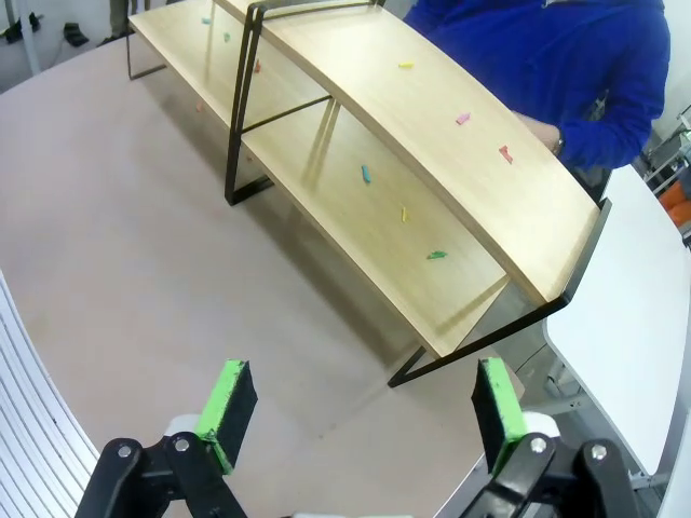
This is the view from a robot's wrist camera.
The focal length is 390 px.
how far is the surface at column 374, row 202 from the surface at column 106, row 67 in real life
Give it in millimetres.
711mm
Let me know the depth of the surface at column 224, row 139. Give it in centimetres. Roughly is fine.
69cm
